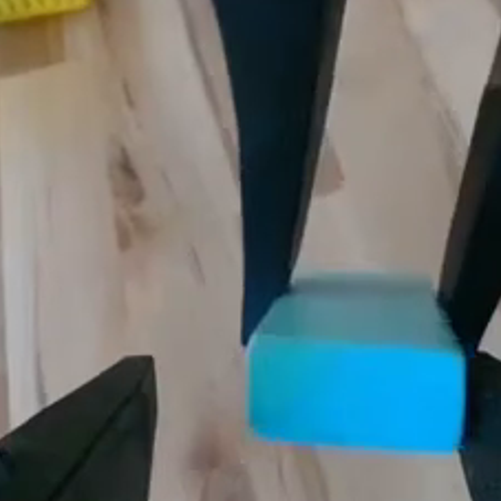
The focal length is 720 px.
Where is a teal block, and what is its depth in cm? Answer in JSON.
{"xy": [356, 349], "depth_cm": 9.5}
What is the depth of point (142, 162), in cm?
28.9
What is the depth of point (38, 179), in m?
0.29
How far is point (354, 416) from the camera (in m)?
0.10
